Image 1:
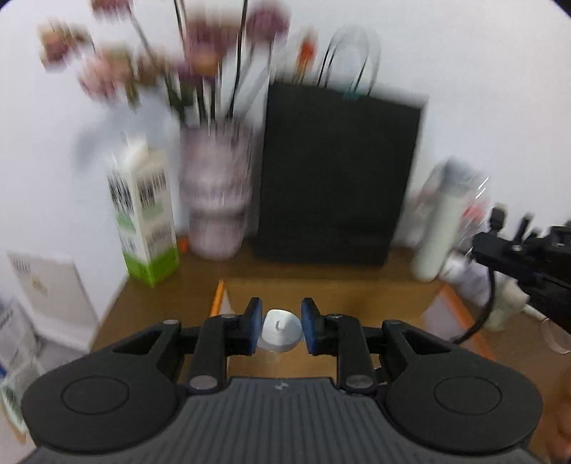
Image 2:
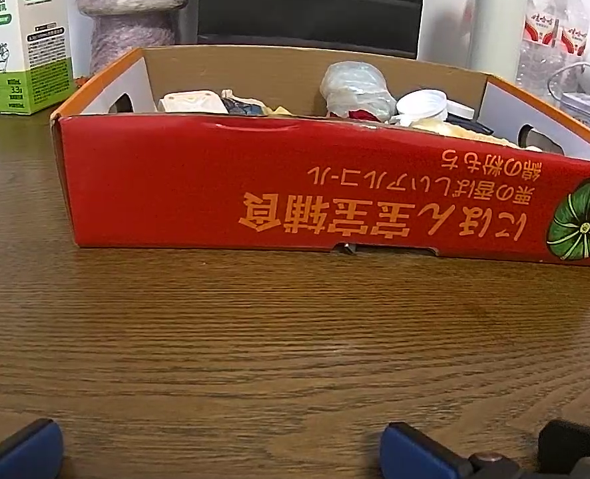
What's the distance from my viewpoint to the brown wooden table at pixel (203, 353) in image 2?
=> The brown wooden table at pixel (203, 353) in image 2 sits about 18.2 cm away.
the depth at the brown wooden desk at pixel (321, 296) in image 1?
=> The depth is 34.4 cm.
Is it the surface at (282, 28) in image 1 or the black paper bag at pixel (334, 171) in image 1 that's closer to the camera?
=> That would be the surface at (282, 28) in image 1.
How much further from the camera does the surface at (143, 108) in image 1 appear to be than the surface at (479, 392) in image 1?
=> 39.1 cm more distance.
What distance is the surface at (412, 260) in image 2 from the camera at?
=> The camera is 25.6 cm from the surface at (412, 260) in image 2.
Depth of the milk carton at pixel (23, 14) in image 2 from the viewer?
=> It's roughly 39.7 cm from the lens.
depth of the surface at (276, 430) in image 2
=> That's 15.5 cm.
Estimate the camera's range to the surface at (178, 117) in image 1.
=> That's 35.5 cm.
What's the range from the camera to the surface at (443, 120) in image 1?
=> It's roughly 45.6 cm from the lens.
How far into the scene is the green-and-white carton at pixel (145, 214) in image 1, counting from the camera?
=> I'd say 33.6 cm.
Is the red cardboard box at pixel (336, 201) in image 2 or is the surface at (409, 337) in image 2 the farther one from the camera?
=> The red cardboard box at pixel (336, 201) in image 2, by depth.
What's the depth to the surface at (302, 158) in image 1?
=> 40.0 cm.
